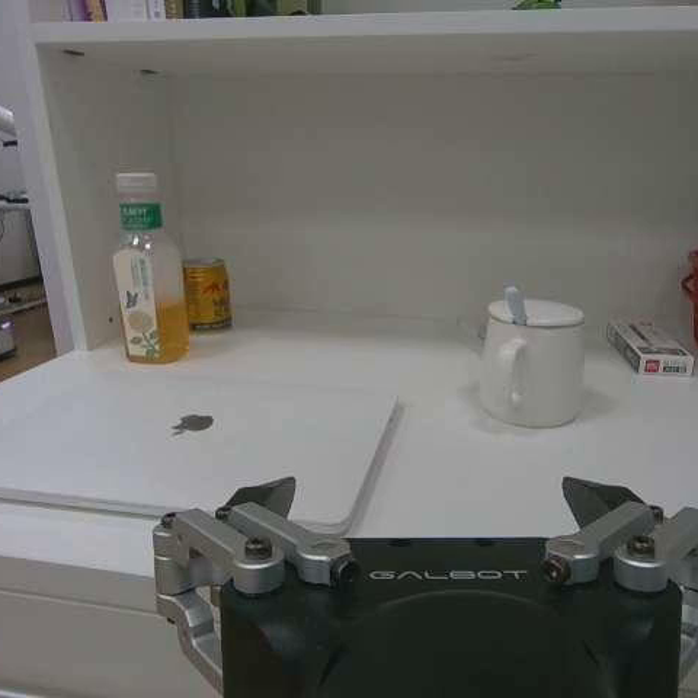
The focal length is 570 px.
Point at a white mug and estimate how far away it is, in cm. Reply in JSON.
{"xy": [530, 361], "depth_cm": 47.7}
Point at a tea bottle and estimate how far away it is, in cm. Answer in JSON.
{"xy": [147, 269], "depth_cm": 59.5}
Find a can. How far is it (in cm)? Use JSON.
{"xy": [205, 294], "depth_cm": 71.8}
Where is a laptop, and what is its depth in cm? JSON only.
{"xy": [172, 444], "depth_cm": 43.4}
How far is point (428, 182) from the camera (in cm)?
76.9
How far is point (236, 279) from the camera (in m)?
0.860
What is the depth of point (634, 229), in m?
0.747
